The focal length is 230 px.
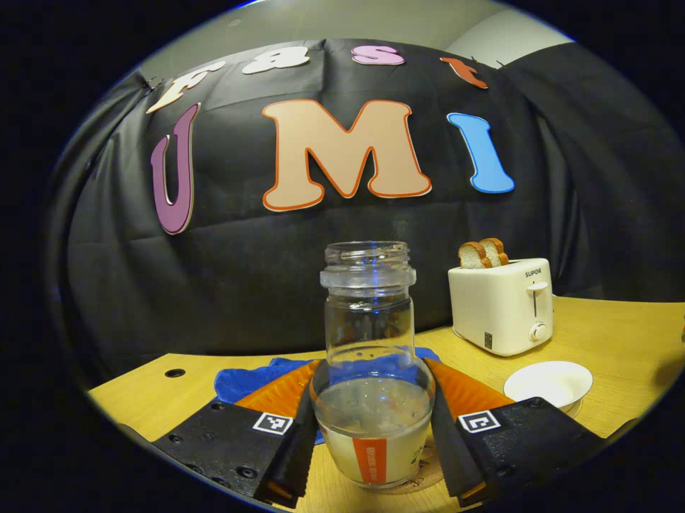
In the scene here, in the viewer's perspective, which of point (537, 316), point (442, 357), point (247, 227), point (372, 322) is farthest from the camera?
point (247, 227)

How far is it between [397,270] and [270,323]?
16.69 inches

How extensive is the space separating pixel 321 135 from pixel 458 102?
45.7 centimetres

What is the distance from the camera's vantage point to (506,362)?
249mm

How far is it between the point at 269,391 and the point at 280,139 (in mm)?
501

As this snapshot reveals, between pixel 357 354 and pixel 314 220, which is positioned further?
pixel 314 220

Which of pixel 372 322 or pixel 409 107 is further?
pixel 409 107

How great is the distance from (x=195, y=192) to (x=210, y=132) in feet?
0.613

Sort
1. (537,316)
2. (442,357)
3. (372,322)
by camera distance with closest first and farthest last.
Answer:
(372,322)
(537,316)
(442,357)

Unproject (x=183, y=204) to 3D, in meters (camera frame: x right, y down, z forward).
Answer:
(-0.353, -0.128, 0.398)

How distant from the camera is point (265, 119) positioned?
0.427m

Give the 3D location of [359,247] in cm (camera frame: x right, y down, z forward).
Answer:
(0.7, -0.4, 8.9)

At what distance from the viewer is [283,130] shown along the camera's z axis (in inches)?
16.64

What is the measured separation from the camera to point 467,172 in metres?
0.464

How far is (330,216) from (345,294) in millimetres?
361

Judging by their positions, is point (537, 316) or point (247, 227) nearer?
point (537, 316)

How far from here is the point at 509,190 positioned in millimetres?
464

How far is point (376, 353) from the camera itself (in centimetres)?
8.6

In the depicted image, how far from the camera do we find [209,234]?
0.416 meters

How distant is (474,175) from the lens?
46.2cm

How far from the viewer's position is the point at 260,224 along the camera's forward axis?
423 mm

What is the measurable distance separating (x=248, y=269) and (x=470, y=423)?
1.451 ft

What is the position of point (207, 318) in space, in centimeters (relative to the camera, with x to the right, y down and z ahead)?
(-30.6, 15.3, 43.0)
